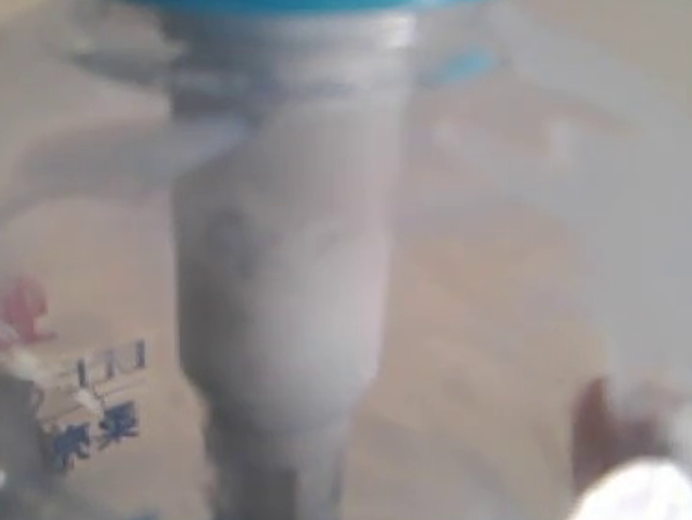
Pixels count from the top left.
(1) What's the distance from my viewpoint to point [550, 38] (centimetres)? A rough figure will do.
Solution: approximately 45 centimetres
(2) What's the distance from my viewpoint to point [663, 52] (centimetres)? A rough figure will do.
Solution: approximately 44 centimetres
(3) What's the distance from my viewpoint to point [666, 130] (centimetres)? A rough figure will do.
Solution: approximately 45 centimetres
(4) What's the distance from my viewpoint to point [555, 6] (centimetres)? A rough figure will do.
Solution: approximately 45 centimetres
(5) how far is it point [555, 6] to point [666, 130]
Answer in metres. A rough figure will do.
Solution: approximately 0.08 metres
